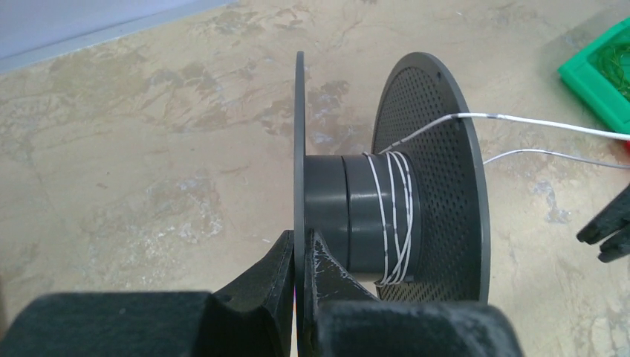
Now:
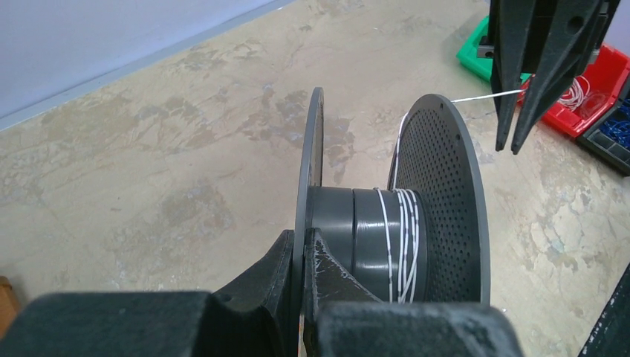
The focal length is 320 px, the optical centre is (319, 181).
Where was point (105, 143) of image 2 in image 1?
[109, 105]
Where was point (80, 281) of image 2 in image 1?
[49, 259]
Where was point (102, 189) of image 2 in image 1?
[93, 159]
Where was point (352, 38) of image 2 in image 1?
[425, 22]
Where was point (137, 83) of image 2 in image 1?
[158, 40]
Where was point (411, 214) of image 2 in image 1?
moved
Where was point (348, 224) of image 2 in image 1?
moved
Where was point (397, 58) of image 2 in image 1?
[477, 58]
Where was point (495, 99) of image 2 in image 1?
moved
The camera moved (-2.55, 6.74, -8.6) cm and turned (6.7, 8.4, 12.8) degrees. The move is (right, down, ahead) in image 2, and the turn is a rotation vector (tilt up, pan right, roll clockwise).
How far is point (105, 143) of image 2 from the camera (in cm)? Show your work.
Match in image 1: (109, 105)
Lens distortion: small
Without the rotation = (109, 105) rotated by (-6.7, -8.4, -12.8) degrees = (29, 195)
Parallax in x = 29 − 105 = -76 px
Pixels from centre = 29 − 319 = -290 px
Depth = (focal length × move right − pixels from centre × move ahead) ÷ parallax = (320 × (-2.55) − (-290) × (-8.6)) ÷ (-76) = (-816 − 2494) ÷ (-76) = -3310 ÷ (-76) = 43.6 cm
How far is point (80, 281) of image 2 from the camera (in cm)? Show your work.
Match in image 1: (49, 259)
Lens distortion: small
Without the rotation = (49, 259) rotated by (-6.7, -8.4, -12.8) degrees = (-26, 393)
Parallax in y = 393 − 281 = 112 px
Pixels from centre = 393 − 181 = 212 px
Depth = (focal length × move down − pixels from centre × move ahead) ÷ parallax = (320 × 6.74 − 212 × (-8.6)) ÷ 112 = (2156.8 − (-1823.2)) ÷ 112 = 3980 ÷ 112 = 35.5 cm
